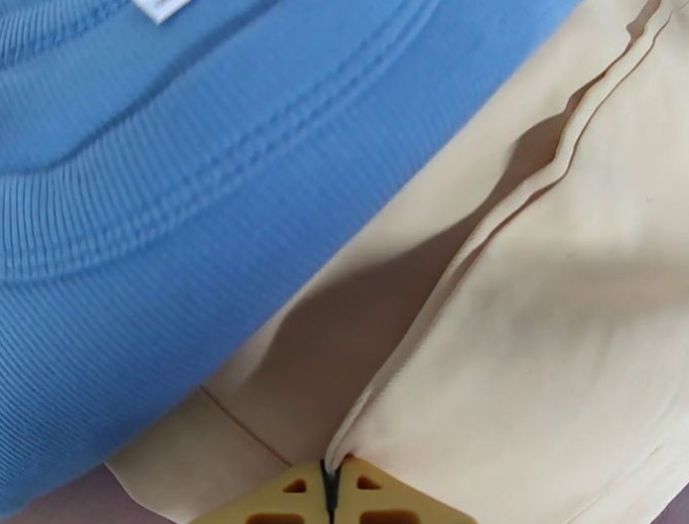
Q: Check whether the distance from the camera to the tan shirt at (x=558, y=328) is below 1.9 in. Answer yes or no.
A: no
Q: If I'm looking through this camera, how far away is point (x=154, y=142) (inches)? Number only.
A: 2.5
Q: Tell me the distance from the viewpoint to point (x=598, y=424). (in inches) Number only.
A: 4.2
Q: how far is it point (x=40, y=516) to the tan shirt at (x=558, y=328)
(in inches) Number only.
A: 7.1
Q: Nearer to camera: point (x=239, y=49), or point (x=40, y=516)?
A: point (x=239, y=49)
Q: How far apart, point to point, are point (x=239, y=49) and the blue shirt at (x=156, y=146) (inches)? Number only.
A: 0.8
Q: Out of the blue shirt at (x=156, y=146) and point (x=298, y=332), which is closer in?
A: blue shirt at (x=156, y=146)
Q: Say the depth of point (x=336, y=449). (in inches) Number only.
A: 3.7
